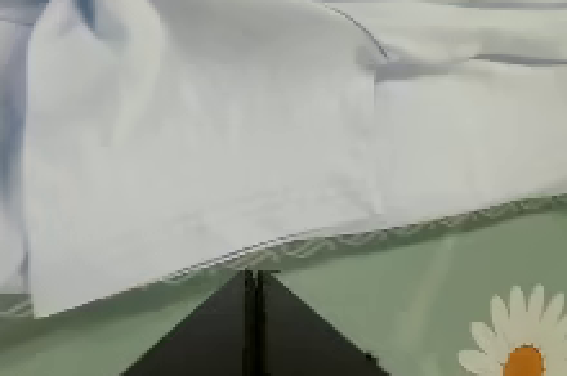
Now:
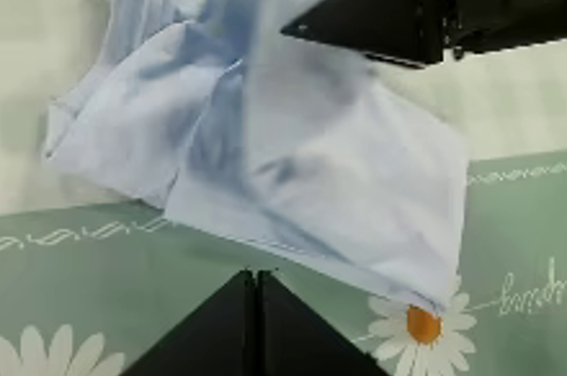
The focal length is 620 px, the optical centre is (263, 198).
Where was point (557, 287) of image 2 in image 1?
out of view
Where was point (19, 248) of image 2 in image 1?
out of view
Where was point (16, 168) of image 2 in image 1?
out of view
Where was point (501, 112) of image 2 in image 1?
out of view
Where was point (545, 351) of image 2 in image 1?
out of view
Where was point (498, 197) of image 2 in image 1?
out of view
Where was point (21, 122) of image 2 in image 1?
out of view
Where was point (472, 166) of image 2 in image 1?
out of view
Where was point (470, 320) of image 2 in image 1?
out of view
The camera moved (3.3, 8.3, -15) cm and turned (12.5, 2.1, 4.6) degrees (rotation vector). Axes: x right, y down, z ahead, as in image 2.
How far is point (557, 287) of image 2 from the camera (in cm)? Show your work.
Match in image 1: out of view, so can't triangulate
Depth by eye: about 61.3 cm
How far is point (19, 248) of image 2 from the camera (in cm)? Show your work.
Match in image 1: out of view, so can't triangulate
Depth by eye: about 38.1 cm
